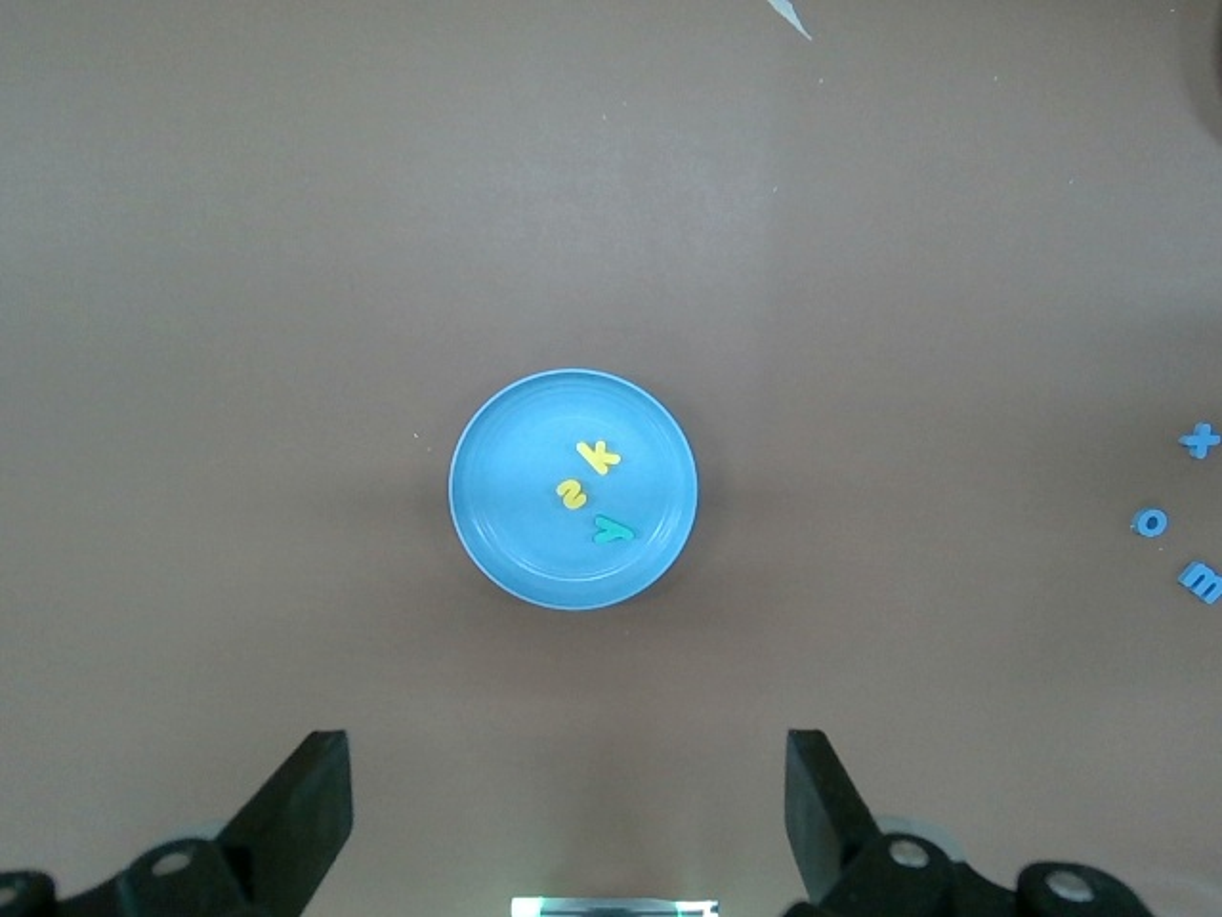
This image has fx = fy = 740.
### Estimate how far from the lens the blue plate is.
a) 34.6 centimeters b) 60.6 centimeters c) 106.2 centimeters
b)

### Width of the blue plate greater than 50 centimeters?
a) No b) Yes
a)

